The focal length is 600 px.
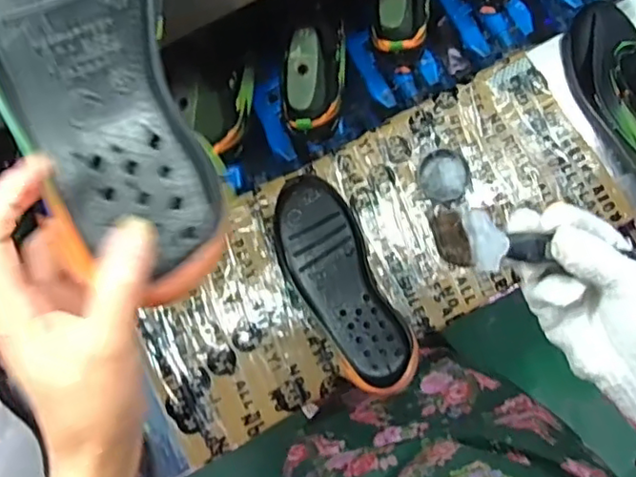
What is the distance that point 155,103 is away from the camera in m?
0.335

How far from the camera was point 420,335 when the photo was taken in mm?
677

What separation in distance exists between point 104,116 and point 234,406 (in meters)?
0.442

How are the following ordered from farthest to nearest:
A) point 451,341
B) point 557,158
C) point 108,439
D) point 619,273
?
point 451,341, point 557,158, point 619,273, point 108,439

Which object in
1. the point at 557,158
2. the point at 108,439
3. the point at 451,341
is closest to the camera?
the point at 108,439

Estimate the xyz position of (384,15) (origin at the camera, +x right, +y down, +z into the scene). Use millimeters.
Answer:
(71, -238, 619)

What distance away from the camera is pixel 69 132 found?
13.35 inches

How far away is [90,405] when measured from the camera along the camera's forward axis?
30.4 centimetres

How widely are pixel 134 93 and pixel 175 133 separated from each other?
1.24 inches

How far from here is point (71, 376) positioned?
0.303 meters

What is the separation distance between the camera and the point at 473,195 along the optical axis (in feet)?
2.235

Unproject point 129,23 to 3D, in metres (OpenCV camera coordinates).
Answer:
(-0.102, -0.119, 0.339)

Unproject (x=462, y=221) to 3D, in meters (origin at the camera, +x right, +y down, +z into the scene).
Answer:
(0.084, -0.010, 0.339)

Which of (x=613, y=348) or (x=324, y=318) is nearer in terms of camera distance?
(x=613, y=348)

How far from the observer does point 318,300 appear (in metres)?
0.675

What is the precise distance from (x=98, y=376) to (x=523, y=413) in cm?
53.7

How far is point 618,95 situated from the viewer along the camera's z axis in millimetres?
614

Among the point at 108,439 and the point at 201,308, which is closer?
the point at 108,439

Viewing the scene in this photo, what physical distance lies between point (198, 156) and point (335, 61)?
1.248ft

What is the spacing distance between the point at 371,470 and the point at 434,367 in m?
0.257

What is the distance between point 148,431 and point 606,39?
67.0cm

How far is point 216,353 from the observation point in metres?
0.712

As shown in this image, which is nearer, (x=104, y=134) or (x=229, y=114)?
(x=104, y=134)
